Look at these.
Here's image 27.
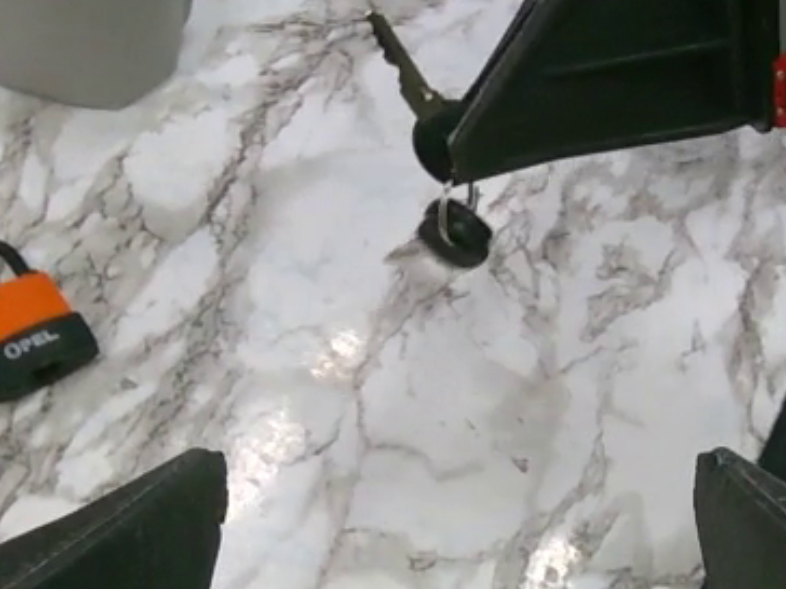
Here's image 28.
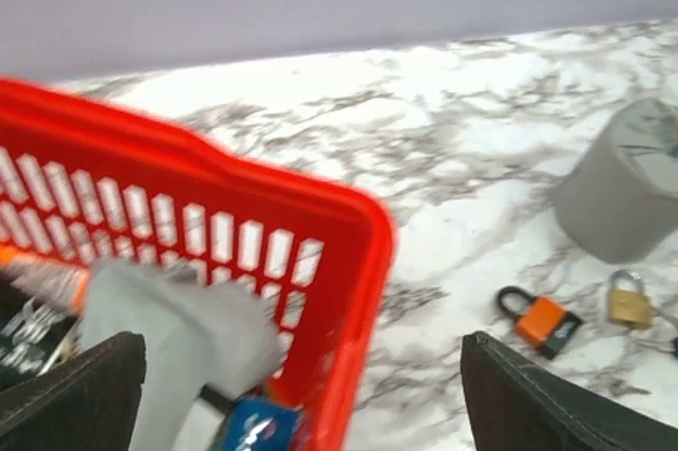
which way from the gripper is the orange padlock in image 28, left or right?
right
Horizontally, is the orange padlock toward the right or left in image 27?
left
